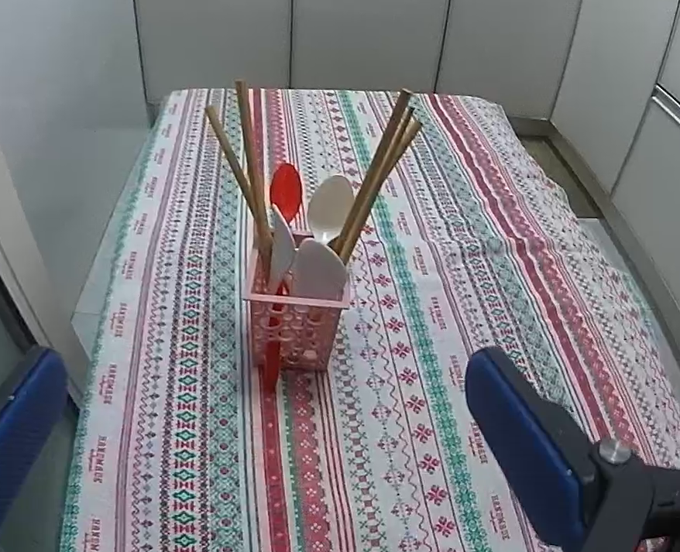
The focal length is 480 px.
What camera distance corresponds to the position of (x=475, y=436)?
1.260 ft

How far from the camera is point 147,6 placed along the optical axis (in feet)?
3.073

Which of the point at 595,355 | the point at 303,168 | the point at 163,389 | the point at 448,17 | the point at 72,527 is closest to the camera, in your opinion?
the point at 72,527

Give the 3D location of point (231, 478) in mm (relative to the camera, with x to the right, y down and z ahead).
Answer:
(-77, 156, 331)

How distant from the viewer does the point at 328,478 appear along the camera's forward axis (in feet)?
1.132

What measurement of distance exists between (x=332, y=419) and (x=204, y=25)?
3.296 feet

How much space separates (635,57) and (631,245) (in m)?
0.475

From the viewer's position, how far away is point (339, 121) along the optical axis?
0.711m

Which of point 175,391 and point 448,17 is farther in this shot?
point 448,17

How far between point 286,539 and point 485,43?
126.7cm

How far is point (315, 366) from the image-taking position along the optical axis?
1.338 feet

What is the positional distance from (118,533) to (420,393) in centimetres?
27.1

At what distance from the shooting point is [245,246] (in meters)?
0.499

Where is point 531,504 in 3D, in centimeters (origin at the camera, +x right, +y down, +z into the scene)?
(3.9, 4.6, 8.2)

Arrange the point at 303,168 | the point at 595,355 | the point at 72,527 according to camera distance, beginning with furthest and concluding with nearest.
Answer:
the point at 303,168
the point at 595,355
the point at 72,527

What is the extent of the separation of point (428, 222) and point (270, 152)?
23.7 cm

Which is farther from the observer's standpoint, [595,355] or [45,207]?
[45,207]

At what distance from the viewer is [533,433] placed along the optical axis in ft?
0.278

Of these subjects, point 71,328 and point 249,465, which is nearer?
point 249,465

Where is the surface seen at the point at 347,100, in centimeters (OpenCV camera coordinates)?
(1.7, -29.4, 76.5)

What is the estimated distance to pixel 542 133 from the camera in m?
1.406

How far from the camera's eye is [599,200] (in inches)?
47.17

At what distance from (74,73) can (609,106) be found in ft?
4.214
